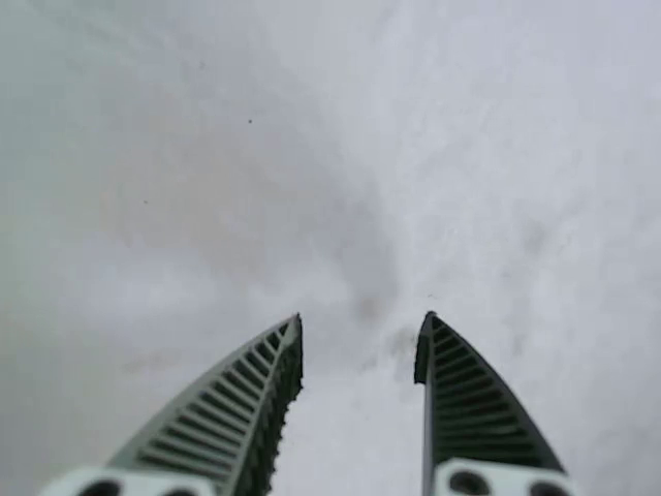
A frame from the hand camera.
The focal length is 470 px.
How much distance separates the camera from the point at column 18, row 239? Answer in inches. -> 5.2
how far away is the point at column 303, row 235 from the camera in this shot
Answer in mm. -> 131
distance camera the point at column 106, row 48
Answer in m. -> 0.122
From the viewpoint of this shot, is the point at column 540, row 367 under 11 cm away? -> nope
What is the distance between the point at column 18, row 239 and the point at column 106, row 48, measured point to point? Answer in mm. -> 58
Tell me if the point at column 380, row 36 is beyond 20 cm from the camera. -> nope
